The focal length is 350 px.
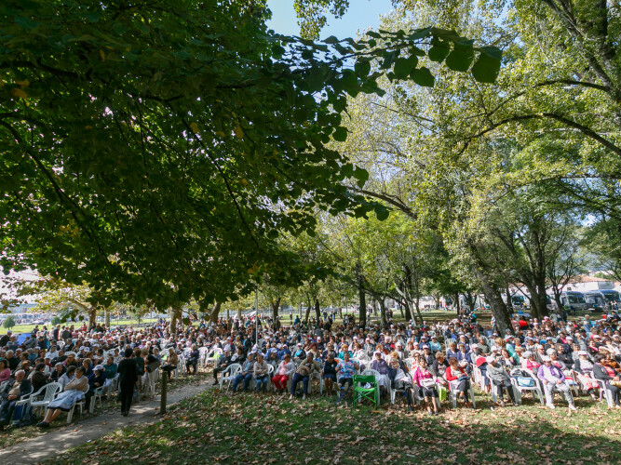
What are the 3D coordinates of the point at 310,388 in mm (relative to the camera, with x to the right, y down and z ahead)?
(0, 4883, 11041)

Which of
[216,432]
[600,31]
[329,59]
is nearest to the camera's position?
[329,59]

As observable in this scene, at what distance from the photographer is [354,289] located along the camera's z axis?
32.5m

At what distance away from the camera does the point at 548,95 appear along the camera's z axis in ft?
29.1

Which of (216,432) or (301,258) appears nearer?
(301,258)

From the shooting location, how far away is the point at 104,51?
2.85 m

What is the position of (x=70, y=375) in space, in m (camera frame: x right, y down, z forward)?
(-6.67, 3.97, 9.81)

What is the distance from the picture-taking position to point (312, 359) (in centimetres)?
1124

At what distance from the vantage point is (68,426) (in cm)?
879

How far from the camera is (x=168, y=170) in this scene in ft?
17.1

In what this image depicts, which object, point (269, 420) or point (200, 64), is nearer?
point (200, 64)

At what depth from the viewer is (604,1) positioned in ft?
29.6

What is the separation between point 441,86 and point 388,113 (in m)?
7.64

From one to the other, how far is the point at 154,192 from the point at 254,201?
142 cm

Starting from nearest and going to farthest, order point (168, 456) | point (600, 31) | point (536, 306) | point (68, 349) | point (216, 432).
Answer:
point (168, 456) → point (216, 432) → point (600, 31) → point (68, 349) → point (536, 306)

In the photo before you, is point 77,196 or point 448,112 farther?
point 448,112

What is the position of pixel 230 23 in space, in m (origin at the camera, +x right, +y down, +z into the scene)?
(-1.15, -2.99, 5.04)

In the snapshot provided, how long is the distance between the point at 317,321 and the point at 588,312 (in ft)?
103

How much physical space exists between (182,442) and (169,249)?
4658 millimetres

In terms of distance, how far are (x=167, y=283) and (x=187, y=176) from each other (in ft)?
5.89

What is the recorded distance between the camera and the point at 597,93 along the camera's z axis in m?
9.91

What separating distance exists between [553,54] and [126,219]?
11.0 metres

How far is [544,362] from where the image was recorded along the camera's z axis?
9546 mm
